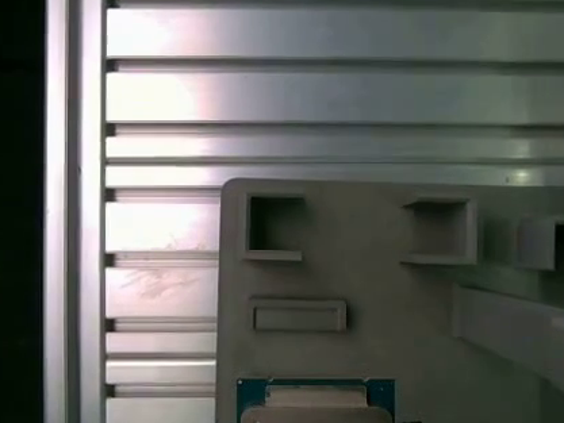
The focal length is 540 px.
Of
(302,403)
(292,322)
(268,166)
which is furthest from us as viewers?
(268,166)

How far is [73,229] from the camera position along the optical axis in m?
0.327

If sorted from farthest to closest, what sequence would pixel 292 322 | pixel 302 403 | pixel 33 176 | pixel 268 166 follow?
pixel 33 176 → pixel 268 166 → pixel 292 322 → pixel 302 403

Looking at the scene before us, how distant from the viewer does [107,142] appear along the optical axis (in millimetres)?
331

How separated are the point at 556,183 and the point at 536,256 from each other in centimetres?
6.2

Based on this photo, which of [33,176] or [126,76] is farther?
[33,176]

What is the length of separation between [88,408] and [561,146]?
1.098 feet

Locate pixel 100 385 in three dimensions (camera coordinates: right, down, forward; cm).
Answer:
(-11.1, 10.6, 32.1)

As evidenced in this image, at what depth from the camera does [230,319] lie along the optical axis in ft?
1.041

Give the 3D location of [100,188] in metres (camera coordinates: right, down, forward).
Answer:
(-0.111, -0.014, 0.329)

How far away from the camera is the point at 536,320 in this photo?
21.5 centimetres

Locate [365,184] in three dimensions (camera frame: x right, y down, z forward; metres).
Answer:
(0.051, -0.016, 0.326)

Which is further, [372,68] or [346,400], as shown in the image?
[372,68]

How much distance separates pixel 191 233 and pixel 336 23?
0.157 meters

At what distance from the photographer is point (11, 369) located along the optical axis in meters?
1.142

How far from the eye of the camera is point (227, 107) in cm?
33.3

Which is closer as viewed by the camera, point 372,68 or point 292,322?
point 292,322

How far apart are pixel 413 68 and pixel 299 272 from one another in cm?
14.5

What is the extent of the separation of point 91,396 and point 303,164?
0.632 ft

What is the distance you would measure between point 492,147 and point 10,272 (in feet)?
3.621

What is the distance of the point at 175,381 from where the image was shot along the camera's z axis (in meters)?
0.323

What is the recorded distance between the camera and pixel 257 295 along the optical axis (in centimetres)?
31.9

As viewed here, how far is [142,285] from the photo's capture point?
12.84 inches
